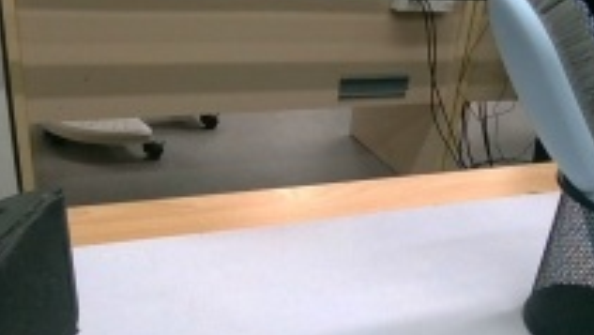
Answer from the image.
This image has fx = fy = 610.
Input: How far does the camera sit from the wooden desk located at <266, 18>? Use feet. A rough figure will do.
Output: Around 5 feet.
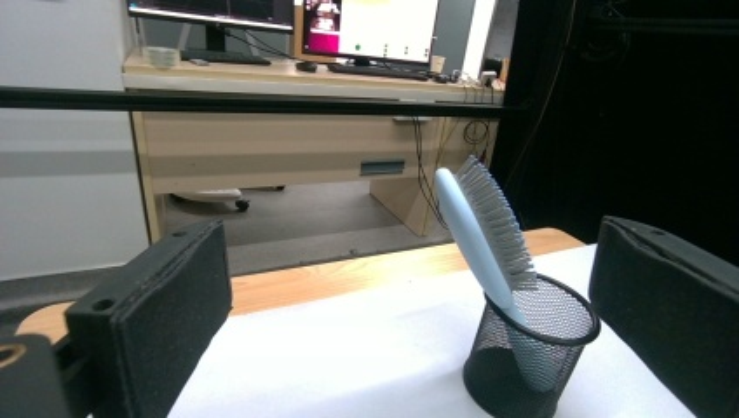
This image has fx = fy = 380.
Input: How far does the camera sit from the wooden desk located at <288, 131>? Use feet. A rough figure will do.
Output: Around 5 feet.
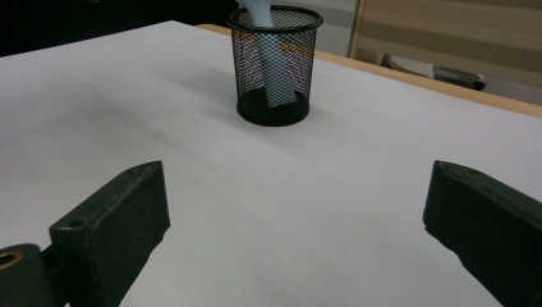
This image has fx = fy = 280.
Input: How far does the camera sit from the spot at <380, 22>? Use feet. A rough figure will do.
Output: Around 4 feet.
